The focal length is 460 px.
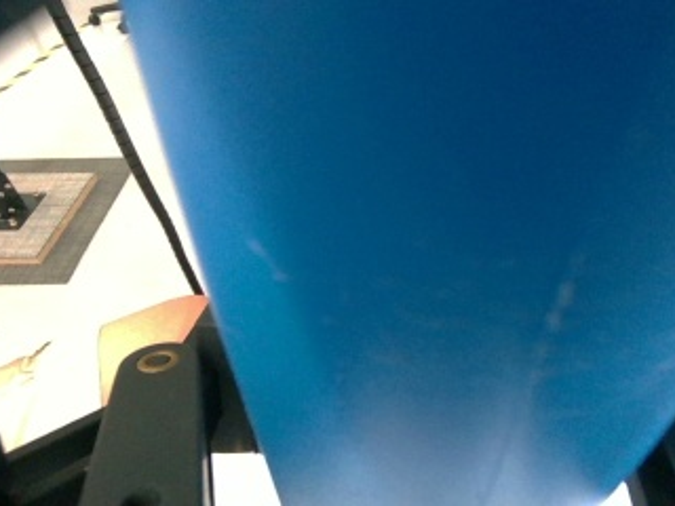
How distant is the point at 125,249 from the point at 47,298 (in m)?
0.12

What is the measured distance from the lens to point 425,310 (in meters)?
0.05

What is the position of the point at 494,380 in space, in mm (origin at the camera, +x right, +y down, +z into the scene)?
(19, 15, 55)

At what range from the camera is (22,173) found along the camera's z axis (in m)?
0.83

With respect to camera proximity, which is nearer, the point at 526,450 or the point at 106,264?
the point at 526,450

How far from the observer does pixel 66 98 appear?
102.7cm

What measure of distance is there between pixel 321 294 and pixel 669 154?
34 millimetres

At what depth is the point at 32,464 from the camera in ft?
0.23

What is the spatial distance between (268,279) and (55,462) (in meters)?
0.05

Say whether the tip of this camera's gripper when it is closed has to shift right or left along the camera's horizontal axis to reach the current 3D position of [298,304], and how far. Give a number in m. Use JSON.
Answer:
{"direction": "left", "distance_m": 0.017}

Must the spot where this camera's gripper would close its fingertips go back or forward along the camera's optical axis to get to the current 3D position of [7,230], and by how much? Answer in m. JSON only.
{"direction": "forward", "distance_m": 0.612}

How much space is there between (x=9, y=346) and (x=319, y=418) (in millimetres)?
694

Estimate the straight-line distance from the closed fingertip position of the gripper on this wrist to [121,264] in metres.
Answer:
0.68

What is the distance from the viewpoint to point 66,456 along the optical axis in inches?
2.82

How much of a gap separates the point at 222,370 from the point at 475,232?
0.06 metres

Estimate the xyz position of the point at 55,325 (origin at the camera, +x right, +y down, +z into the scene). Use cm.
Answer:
(-38.1, 9.9, 62.7)

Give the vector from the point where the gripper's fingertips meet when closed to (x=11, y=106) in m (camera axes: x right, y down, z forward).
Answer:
(-0.714, -0.324, 0.888)

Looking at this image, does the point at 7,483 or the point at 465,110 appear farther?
the point at 7,483

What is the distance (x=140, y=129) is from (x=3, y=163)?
9.65 inches

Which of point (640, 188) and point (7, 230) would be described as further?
point (7, 230)

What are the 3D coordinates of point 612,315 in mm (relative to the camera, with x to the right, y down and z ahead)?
(30, 7, 48)

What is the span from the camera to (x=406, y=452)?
65 millimetres

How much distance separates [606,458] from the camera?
0.216 ft

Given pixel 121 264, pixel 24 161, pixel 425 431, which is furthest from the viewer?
pixel 24 161

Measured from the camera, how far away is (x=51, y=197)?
0.78 m

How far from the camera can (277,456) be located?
0.07 metres

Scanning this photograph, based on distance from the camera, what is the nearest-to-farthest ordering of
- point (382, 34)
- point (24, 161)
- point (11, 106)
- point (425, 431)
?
point (382, 34), point (425, 431), point (24, 161), point (11, 106)
